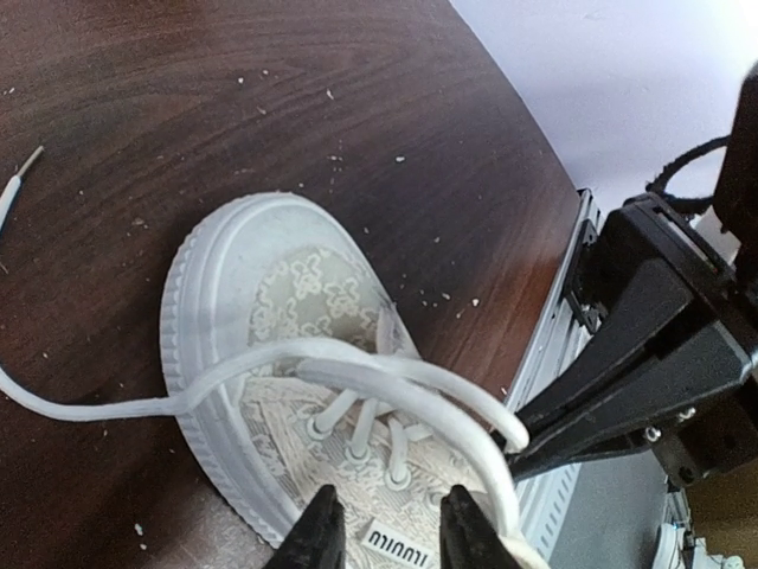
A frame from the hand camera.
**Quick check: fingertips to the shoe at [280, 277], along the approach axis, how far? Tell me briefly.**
About 2.4 inches.

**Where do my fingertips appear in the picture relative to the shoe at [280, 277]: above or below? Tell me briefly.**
The fingertips appear below the shoe at [280, 277] in the picture.

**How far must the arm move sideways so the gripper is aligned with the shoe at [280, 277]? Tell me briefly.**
I'd say 1.5 inches left.

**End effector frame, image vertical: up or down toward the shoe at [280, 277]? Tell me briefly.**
Up from the camera's view.

